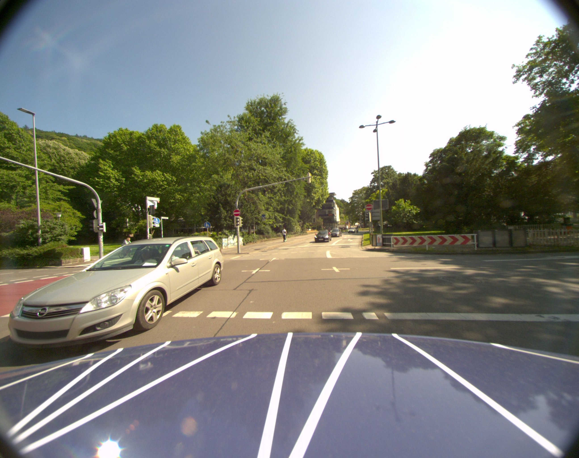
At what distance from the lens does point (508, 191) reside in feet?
58.2

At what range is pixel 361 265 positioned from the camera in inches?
345

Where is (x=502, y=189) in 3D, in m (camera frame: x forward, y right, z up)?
(19.16, 20.01, 3.92)

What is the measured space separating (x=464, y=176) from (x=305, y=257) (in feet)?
60.6

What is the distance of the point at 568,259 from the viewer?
8.18 meters

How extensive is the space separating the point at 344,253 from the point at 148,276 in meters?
12.0

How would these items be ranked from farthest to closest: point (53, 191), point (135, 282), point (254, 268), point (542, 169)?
point (53, 191), point (542, 169), point (254, 268), point (135, 282)

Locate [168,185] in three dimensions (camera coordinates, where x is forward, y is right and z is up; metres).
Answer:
(52.67, -31.61, 11.95)

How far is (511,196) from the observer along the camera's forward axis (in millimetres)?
17446

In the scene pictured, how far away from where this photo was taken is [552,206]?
16.8 metres

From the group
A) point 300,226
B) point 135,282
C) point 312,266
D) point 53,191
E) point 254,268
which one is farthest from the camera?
point 300,226

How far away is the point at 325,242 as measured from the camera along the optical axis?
23.3 metres

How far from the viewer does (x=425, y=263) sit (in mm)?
8633

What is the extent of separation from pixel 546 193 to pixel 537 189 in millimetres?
2465

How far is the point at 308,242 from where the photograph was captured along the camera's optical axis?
25.2 metres

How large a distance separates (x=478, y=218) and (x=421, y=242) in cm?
1248

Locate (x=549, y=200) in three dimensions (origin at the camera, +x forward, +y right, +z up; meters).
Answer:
(17.22, 21.94, 2.56)

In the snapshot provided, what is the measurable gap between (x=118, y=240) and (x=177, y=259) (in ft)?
246

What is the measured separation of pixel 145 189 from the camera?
50.8m

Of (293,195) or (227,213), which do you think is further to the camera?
(293,195)

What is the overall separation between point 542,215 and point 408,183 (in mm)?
24033

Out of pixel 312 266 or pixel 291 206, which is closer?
pixel 312 266

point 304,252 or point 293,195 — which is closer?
point 304,252
